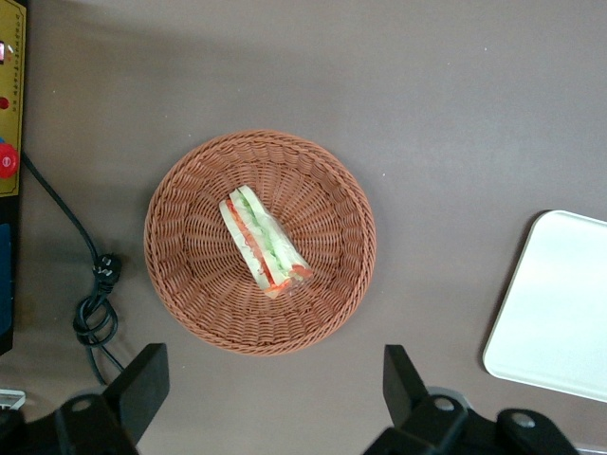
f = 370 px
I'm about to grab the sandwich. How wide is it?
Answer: 57 mm
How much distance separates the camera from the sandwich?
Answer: 405 mm
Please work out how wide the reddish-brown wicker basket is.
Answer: 290 mm
